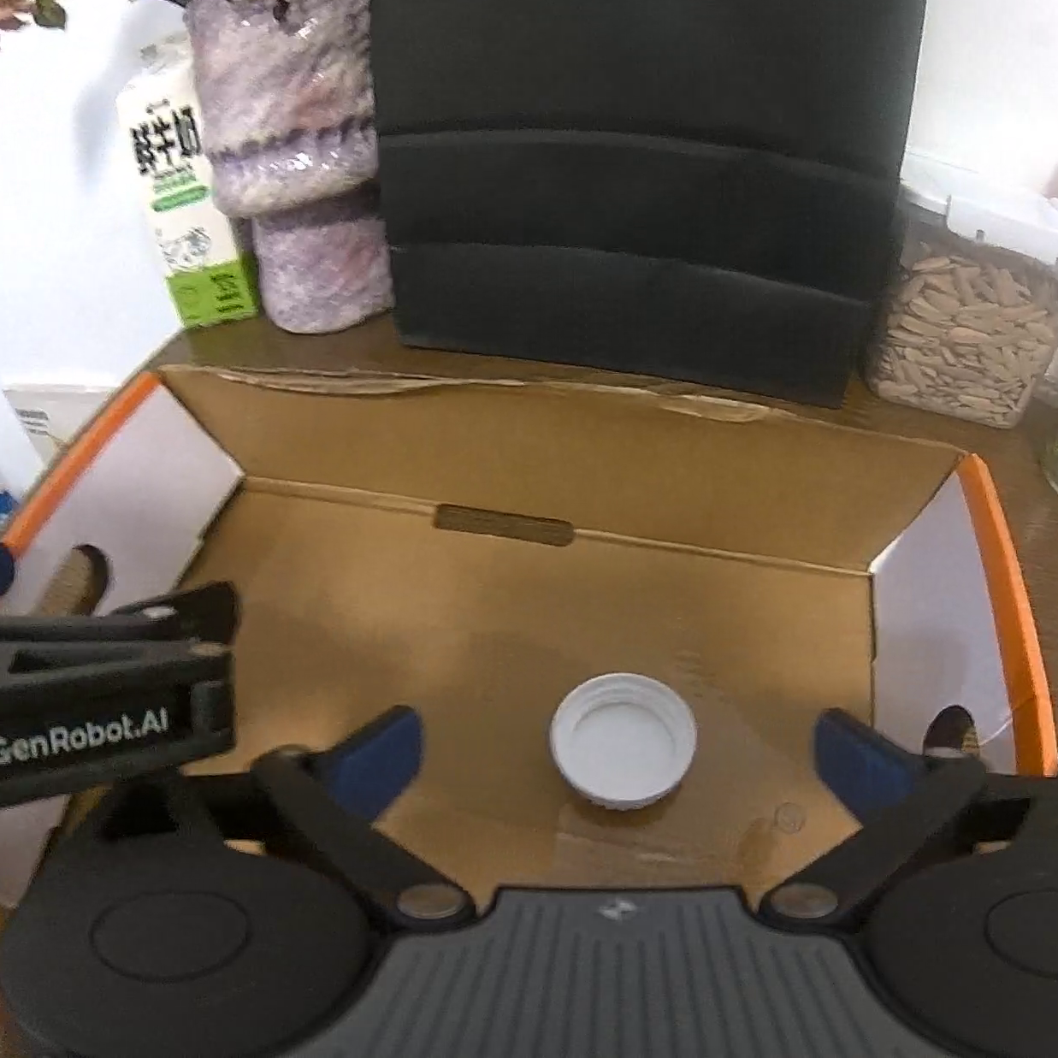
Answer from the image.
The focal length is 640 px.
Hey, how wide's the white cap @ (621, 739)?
Measured across, the white cap @ (621, 739) comes to 1.7 in.

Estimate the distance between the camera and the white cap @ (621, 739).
The white cap @ (621, 739) appears at a camera distance of 7.2 in.

